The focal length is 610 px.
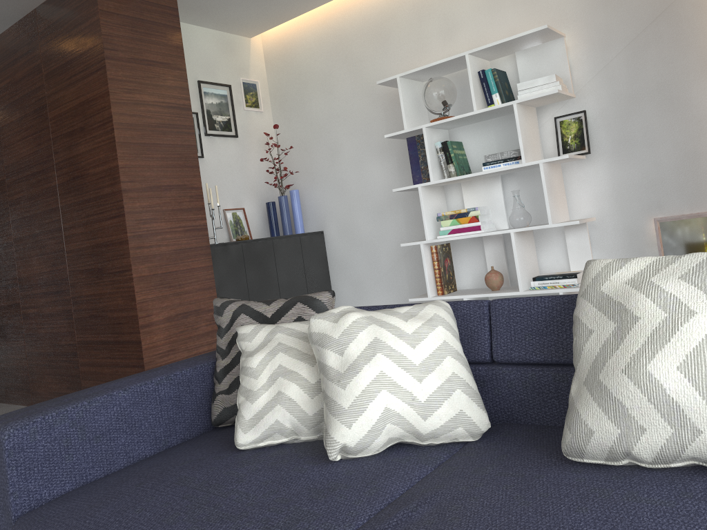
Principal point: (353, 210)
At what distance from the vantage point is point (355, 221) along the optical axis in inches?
179

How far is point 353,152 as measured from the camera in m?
4.53

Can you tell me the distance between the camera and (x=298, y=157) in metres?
4.87

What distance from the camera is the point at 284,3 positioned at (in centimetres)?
434

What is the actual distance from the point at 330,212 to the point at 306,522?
3.60 metres

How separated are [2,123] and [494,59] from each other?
11.0ft

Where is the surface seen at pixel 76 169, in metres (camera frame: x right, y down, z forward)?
(-1.66, -0.25, 3.65)

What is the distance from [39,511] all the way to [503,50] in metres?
3.20

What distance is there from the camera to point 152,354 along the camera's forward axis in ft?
11.1

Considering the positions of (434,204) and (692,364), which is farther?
(434,204)

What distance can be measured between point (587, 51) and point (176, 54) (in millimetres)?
2460

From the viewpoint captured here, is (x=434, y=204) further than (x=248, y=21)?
No

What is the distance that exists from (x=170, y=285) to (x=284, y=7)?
218 cm

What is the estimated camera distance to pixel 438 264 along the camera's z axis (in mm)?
3866

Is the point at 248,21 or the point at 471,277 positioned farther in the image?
the point at 248,21

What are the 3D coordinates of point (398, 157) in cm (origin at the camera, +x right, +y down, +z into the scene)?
(32, -37, 429)

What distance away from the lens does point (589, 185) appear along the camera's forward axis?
3.51 m

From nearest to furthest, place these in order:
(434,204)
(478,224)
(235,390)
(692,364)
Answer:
1. (692,364)
2. (235,390)
3. (478,224)
4. (434,204)

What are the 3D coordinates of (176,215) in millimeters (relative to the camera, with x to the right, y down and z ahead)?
(-1053, 30, 3627)

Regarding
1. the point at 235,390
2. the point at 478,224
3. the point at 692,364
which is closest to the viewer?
the point at 692,364

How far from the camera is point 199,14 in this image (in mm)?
4332

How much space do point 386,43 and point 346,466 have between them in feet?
11.2

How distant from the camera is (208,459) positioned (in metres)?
1.53
